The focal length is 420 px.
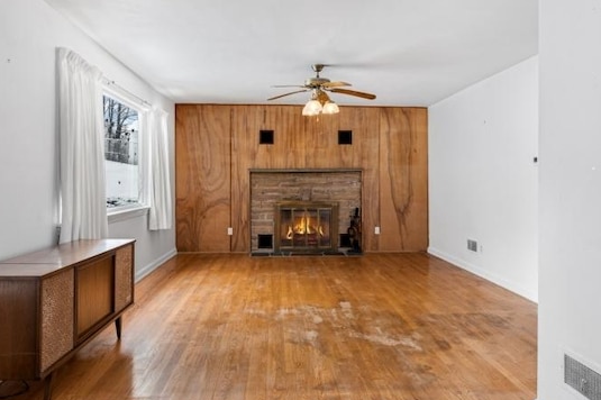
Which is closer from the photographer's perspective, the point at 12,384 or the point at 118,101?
the point at 12,384

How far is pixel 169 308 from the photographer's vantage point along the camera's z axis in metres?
4.03

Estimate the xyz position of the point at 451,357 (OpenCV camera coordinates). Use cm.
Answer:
(103, 108, 286)

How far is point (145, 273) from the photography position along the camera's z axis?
18.0 feet

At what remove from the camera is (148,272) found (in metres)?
5.61

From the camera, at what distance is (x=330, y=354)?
2.92 m

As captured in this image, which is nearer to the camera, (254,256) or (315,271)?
(315,271)

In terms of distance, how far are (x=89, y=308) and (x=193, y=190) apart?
14.9 feet

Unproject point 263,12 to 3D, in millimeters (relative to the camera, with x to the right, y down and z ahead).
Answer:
(-291, -1474, 3324)

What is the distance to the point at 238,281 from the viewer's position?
5.15m

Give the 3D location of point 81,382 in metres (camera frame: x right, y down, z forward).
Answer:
(-1.32, 1.10, 2.53)

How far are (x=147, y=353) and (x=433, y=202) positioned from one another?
5494 millimetres

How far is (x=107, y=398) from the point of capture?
2336 millimetres

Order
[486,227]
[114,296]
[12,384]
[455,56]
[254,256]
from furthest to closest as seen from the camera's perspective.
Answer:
1. [254,256]
2. [486,227]
3. [455,56]
4. [114,296]
5. [12,384]

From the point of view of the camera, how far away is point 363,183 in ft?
23.9

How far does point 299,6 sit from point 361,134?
4.21 metres

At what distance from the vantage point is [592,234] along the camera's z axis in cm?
175

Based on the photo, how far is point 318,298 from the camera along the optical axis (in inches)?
172

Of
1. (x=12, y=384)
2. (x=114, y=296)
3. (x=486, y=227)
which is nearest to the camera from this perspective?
(x=12, y=384)

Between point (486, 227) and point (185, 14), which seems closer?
point (185, 14)

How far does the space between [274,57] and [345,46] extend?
2.58 feet

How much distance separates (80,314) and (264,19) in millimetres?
2577

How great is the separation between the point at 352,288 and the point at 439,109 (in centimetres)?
364
